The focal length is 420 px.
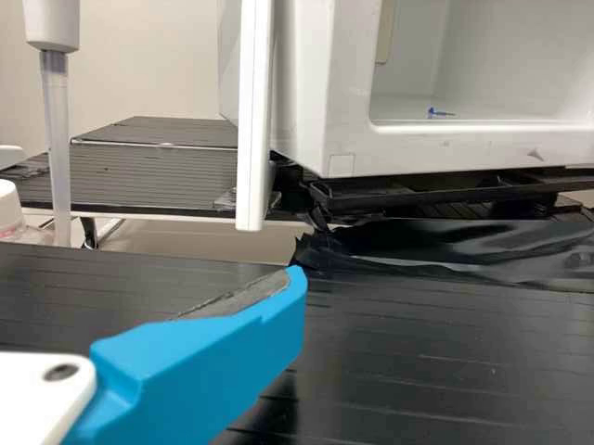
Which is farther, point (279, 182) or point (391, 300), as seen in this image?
point (279, 182)

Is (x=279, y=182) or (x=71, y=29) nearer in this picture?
(x=71, y=29)

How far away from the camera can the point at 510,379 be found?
16.6 cm

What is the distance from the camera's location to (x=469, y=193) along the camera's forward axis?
12.86 inches

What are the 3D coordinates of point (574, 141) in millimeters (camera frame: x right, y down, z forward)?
(217, -63, 330)

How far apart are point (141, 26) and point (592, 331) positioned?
1.010m

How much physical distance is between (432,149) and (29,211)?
322 millimetres

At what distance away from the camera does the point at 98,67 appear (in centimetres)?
97.3

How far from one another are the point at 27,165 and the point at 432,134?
0.409m

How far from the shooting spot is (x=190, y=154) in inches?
21.31

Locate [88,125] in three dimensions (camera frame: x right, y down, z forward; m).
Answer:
(-0.508, -0.235, 1.024)

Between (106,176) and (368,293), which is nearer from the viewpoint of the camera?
(368,293)

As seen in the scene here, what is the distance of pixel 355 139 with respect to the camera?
0.273 meters

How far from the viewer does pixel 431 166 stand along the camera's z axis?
29.6 cm

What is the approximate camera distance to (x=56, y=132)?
0.309m

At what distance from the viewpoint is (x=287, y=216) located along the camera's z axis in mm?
345

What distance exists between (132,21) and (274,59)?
78.9 centimetres

